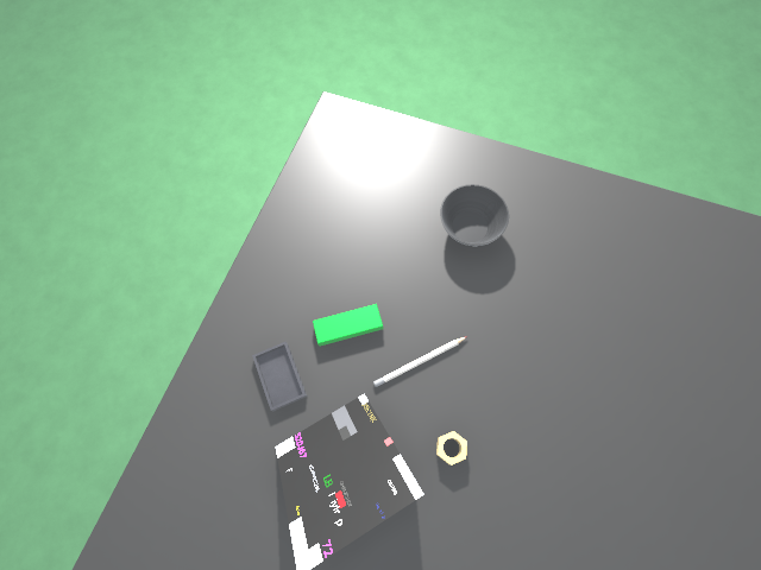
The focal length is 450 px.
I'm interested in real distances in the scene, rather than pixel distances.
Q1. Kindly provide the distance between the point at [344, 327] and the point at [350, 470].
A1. 177 mm

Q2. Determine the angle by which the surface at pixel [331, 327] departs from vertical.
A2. 90 degrees

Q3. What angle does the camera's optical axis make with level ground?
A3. 70 degrees

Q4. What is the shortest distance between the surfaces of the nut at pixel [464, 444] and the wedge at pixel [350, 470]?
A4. 38 mm

